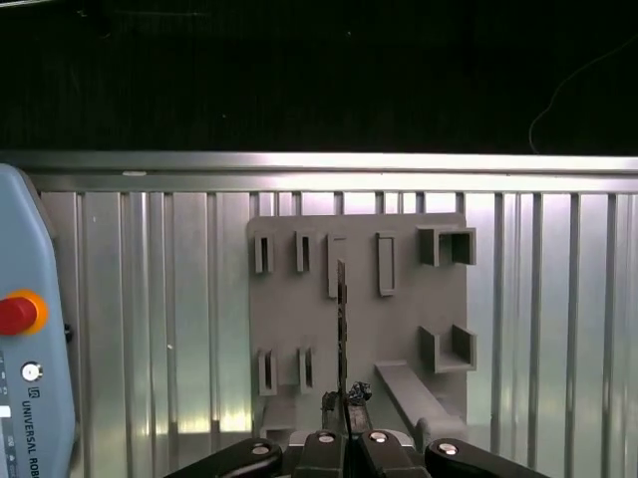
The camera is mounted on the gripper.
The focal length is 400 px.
Estimate depth: the spot at (32,136). Answer: 44.1 inches
What's the distance from my viewpoint to the spot at (432,126)? Answer: 46.5 inches
Straight-line distance, the spot at (259,53) to the spot at (630,333)? Answer: 43.2 inches
What is the distance between the camera and the spot at (259,53)? Answer: 44.9 inches
Of the two, the spot at (340,95) and the spot at (384,412), which one is farther back? Answer: the spot at (340,95)
How far away does the spot at (630,333) sit from the point where this was shot? Answer: 15.8 inches
Estimate the camera's range to the spot at (215,320). Answer: 14.6 inches
